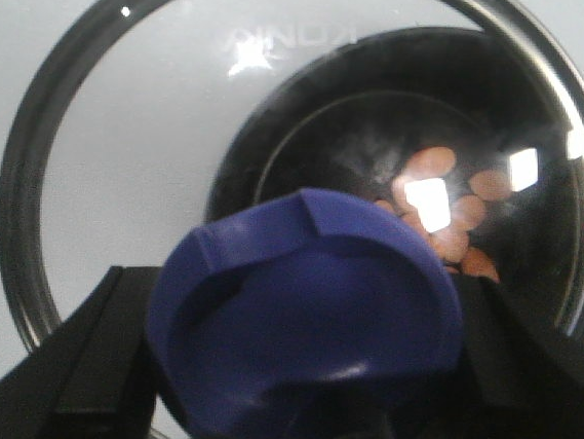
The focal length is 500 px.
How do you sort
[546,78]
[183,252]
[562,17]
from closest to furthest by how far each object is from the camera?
1. [183,252]
2. [546,78]
3. [562,17]

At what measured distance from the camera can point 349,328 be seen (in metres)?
0.086

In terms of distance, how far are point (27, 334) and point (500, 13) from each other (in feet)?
0.598

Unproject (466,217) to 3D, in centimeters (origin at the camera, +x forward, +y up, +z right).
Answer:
(28.2, 0.1, 9.8)

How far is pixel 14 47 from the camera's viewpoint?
28.0cm

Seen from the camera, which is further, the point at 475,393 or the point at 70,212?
the point at 70,212

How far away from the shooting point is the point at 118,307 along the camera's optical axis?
92mm

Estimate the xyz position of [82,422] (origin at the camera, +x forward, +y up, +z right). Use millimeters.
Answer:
(74, -28, -29)

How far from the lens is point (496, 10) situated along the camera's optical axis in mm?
163

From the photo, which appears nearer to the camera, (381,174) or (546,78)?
(546,78)

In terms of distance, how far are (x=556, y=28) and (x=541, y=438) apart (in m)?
0.265

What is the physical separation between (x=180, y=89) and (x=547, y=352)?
24.8cm

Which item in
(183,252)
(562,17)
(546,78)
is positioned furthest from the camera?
(562,17)

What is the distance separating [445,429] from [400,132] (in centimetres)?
21.2

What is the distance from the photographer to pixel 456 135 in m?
0.281

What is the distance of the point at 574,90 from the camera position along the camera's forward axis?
17.1 cm

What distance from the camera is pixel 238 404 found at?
8.5cm

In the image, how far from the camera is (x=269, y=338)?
86mm

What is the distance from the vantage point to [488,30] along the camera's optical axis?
172mm

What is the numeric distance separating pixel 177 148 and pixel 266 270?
219 millimetres

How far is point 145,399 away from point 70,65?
0.347ft

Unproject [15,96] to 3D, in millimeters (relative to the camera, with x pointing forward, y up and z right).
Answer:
(283, 69, -155)

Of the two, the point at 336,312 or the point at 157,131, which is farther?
the point at 157,131
